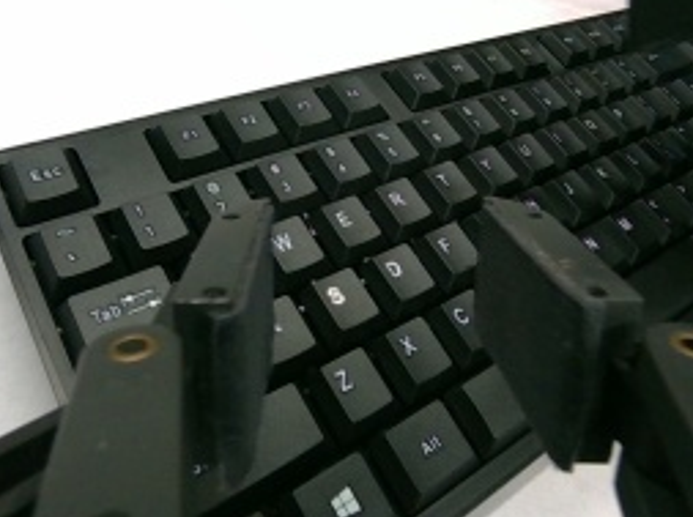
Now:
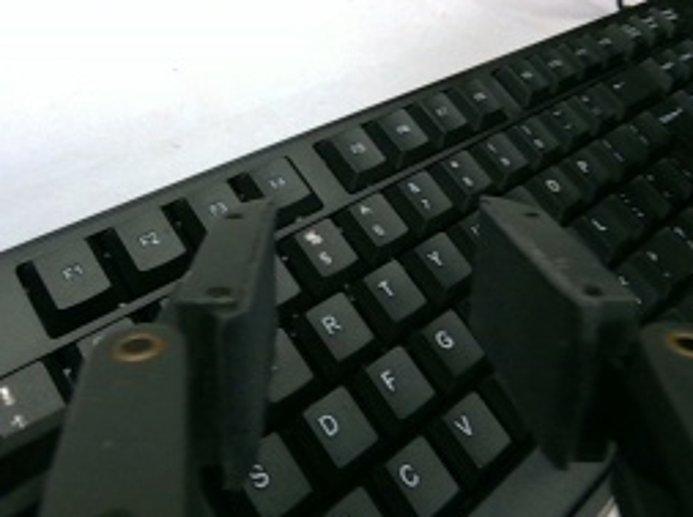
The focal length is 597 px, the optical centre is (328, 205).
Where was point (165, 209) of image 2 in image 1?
[263, 103]
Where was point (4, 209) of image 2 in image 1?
[125, 106]
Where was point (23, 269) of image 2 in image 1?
[152, 130]
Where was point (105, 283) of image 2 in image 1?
[215, 146]
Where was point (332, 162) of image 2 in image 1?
[397, 87]
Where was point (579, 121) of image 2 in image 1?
[615, 80]
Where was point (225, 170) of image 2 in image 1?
[310, 83]
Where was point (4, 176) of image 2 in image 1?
[125, 83]
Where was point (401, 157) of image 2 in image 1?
[456, 88]
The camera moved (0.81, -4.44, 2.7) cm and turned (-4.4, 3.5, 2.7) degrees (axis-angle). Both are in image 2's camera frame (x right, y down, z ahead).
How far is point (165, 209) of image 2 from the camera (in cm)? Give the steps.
Same point in image 1: (263, 103)
Lens distortion: small
With the camera's turn undone = (263, 103) rotated by (4.4, -3.5, -2.7) degrees = (218, 58)
Parallax in y = 58 - 209 = -151 px
Pixels from centre = 58 - 205 = -147 px
Depth = (focal length * move down - pixels from centre * move ahead) / parallax = (597 * (-4.44) - (-147) * 2.7) / (-151) = (-2650.68 - (-396.9)) / (-151) = -2253.78 / (-151) = 14.9 cm
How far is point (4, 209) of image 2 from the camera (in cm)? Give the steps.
Same point in image 1: (125, 106)
Lens distortion: small
With the camera's turn undone = (125, 106) rotated by (4.4, -3.5, -2.7) degrees = (74, 66)
Parallax in y = 66 - 209 = -143 px
Pixels from centre = 66 - 205 = -139 px
Depth = (focal length * move down - pixels from centre * move ahead) / parallax = (597 * (-4.44) - (-139) * 2.7) / (-143) = (-2650.68 - (-375.3)) / (-143) = -2275.38 / (-143) = 15.9 cm
